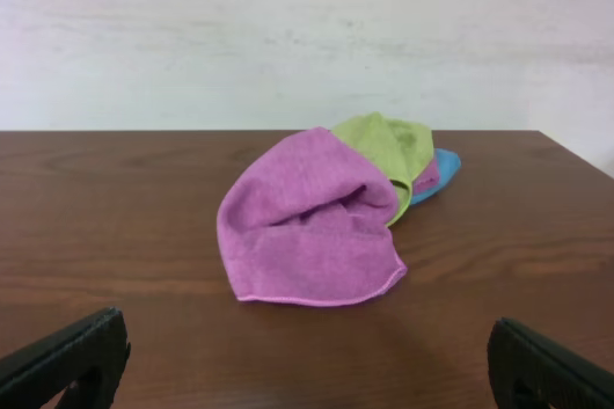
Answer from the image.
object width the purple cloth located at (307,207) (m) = 0.176
